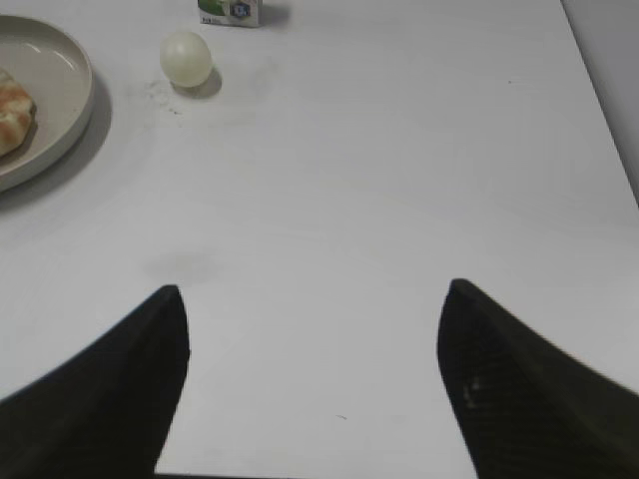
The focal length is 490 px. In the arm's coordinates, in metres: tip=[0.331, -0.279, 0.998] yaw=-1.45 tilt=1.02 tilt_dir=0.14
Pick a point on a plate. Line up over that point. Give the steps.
Plate: pixel (60, 100)
Going straight down, the gripper lands at: (322, 460)
Offset right in the picture ≈ -0.219 m
Offset up in the picture ≈ 0.280 m
Picture right, in the arm's axes = (cos(yaw), sin(yaw)) = (cos(-1.45), sin(-1.45)) = (0.121, -0.993)
Picture up, in the arm's axes = (-sin(yaw), cos(yaw)) = (0.993, 0.121)
Move = offset right × picture right + offset up × picture up = -0.219 × (0.121, -0.993) + 0.280 × (0.993, 0.121) = (0.252, 0.251) m
New position = tip + move = (0.331, -0.279) + (0.252, 0.251) = (0.583, -0.028) m
Length of the move = √(0.252² + 0.251²) = 0.356 m
Already lined up (within 0.02 m)? 0.356 ≥ 0.02, so no
